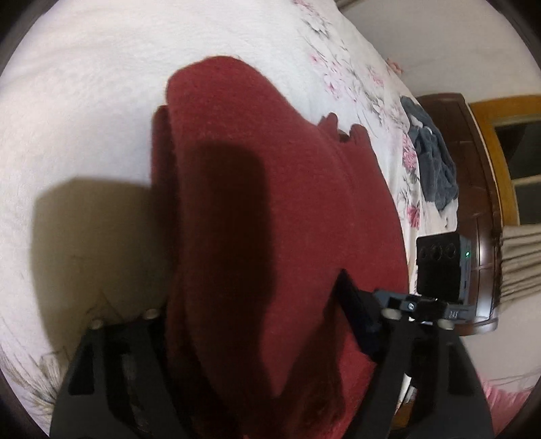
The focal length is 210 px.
| measured depth of pixel (x=403, y=181) | 47.8 centimeters |
| nearest pick (pixel (x=412, y=202), pixel (x=143, y=92)) | Pixel (x=143, y=92) |
| pixel (x=287, y=46) depth from viewpoint | 22.7 centimeters |
| nearer of pixel (x=414, y=100) and pixel (x=414, y=70) | Pixel (x=414, y=100) |
| depth of pixel (x=304, y=83) | 23.3 centimeters |
| 3D dist pixel (x=403, y=181) to pixel (x=412, y=202) | 6.3 centimeters |
